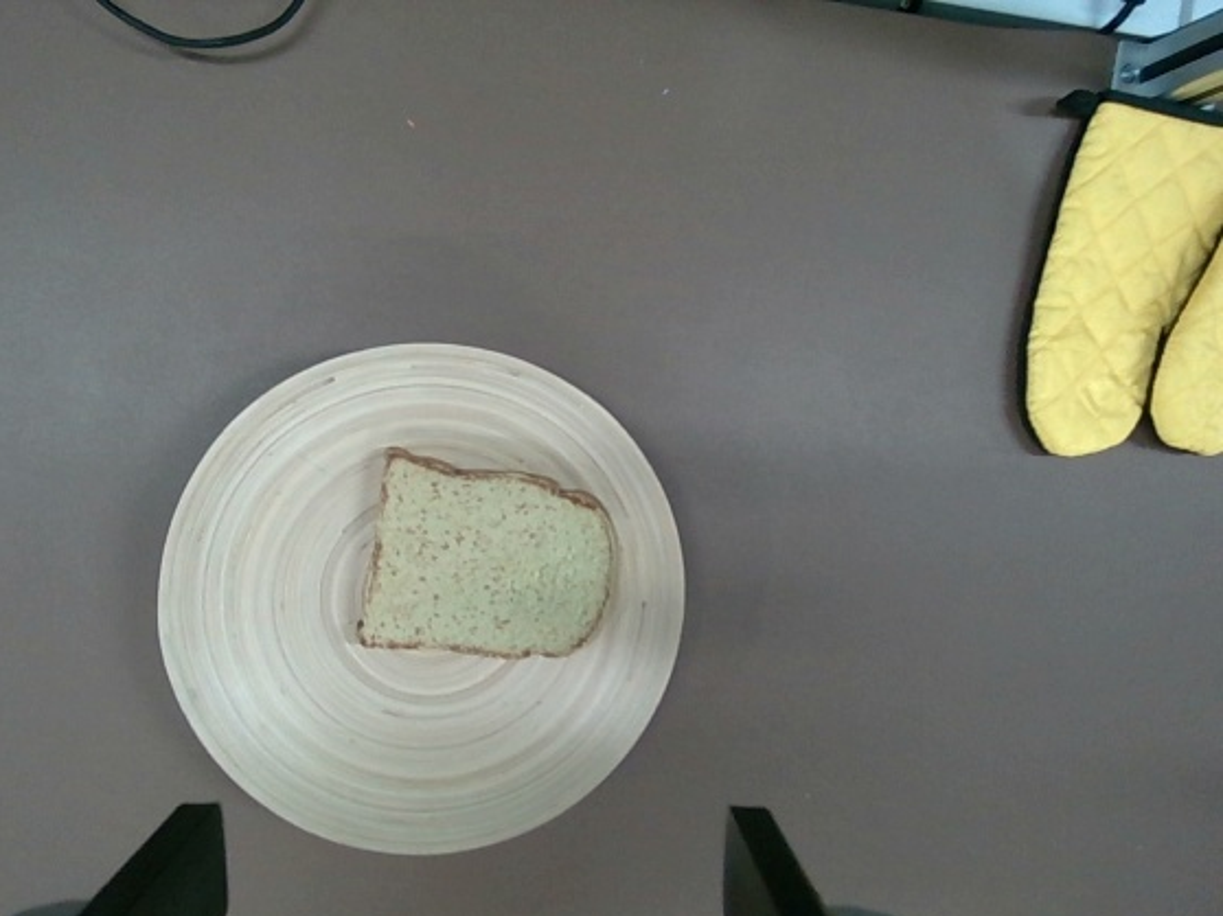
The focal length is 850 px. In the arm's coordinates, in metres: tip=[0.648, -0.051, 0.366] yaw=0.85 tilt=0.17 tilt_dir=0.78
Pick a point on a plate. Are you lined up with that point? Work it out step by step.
Plate: pixel (257, 636)
Spot straight below the gripper: (413, 586)
Error right in the image ~ -0.090 m
Error up in the image ~ -0.027 m
Image right, in the arm's axes = (cos(yaw), sin(yaw)) = (cos(0.85), sin(0.85)) = (0.660, 0.751)
Image up, in the arm's axes = (-sin(yaw), cos(yaw)) = (-0.751, 0.660)
Move = error right * image right + error up * image up = -0.090 * (0.660, 0.751) + (-0.027) * (-0.751, 0.660) = (-0.039, -0.085) m
Target = tip + move = (0.648, -0.051) + (-0.039, -0.085) = (0.609, -0.136) m
Length of the move = sqrt((-0.039)**2 + (-0.085)**2) = 0.094 m
Lined up (within 0.02 m)? 0.094 >= 0.02, so no
